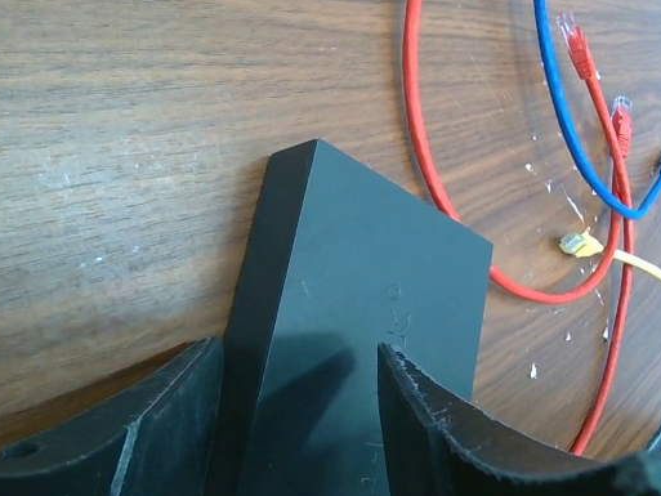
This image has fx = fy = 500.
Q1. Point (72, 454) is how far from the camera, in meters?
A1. 0.068 m

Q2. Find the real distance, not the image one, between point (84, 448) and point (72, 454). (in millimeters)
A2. 2 mm

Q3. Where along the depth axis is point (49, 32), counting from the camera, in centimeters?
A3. 12.7 cm

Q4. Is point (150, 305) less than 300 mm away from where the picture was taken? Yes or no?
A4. yes

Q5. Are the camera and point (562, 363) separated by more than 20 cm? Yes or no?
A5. yes

